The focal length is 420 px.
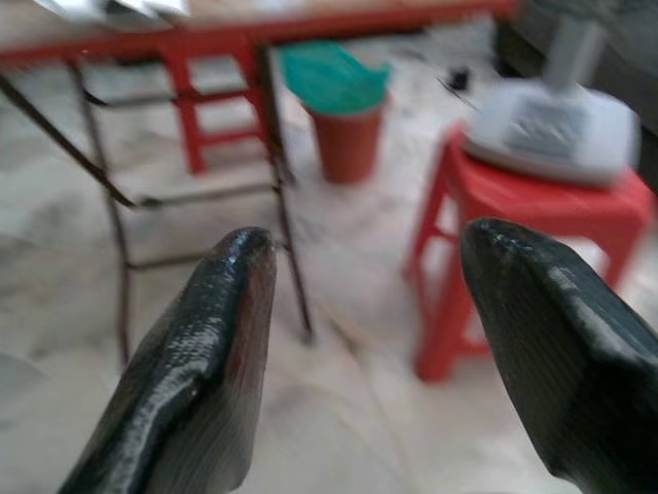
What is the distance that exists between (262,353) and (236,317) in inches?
0.80

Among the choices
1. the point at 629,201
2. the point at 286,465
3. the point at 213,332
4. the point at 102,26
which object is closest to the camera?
the point at 213,332

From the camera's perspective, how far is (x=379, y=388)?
923 mm

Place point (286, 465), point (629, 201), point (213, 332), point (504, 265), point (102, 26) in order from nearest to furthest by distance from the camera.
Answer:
point (213, 332) < point (504, 265) < point (102, 26) < point (629, 201) < point (286, 465)

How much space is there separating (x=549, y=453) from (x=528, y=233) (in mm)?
38

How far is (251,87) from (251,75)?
0.239 ft

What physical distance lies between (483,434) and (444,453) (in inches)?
3.72

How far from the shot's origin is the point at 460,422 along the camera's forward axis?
2.874 ft

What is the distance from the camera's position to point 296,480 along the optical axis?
0.811 m

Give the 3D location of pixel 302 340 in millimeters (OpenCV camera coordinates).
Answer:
(-56, 235, 1007)

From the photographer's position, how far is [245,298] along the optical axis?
0.220ft

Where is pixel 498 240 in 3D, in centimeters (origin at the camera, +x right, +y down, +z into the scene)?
(3.4, -0.1, 8.1)

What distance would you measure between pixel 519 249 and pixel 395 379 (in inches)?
36.33

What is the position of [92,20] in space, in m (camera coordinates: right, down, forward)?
(-0.181, -0.173, 0.321)

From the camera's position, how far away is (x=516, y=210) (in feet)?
2.041

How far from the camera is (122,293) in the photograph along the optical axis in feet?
3.072

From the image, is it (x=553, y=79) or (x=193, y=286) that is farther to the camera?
(x=553, y=79)

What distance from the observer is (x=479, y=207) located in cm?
65.0

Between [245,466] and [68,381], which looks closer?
[245,466]

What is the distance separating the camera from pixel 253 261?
0.077 m

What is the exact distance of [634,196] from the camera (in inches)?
24.73

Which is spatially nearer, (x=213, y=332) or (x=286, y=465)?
(x=213, y=332)

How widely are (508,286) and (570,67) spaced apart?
0.730 metres
